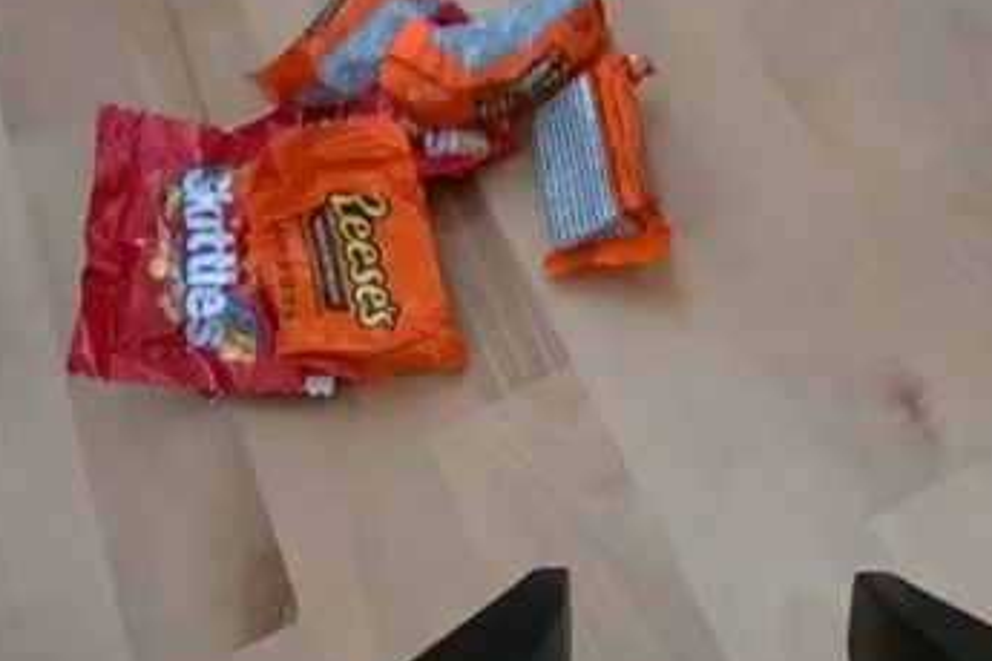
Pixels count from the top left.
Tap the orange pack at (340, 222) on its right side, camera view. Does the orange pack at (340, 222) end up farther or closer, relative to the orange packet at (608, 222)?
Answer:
farther
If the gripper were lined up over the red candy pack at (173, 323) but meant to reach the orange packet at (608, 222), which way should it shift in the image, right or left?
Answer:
right
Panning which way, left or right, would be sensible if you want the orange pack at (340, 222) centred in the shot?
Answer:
left
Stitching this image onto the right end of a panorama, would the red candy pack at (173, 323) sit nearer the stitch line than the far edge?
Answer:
yes
